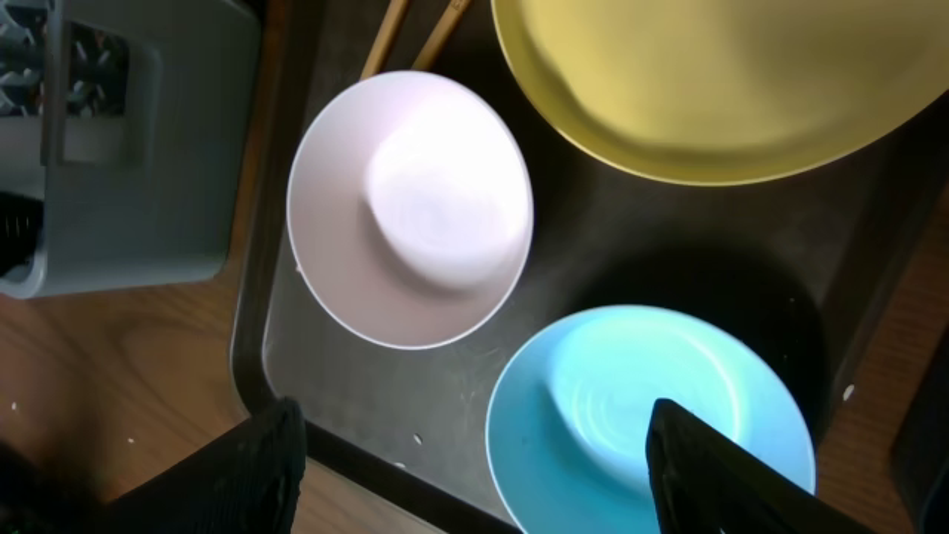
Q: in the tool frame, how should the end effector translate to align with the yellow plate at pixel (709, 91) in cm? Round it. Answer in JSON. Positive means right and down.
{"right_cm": 10, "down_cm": -5}

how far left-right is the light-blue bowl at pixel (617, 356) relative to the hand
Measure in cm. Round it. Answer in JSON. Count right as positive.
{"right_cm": 7}

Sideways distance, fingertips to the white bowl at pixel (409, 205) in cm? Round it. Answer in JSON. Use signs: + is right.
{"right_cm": -3}

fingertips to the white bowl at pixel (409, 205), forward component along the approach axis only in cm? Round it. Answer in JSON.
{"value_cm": 17}

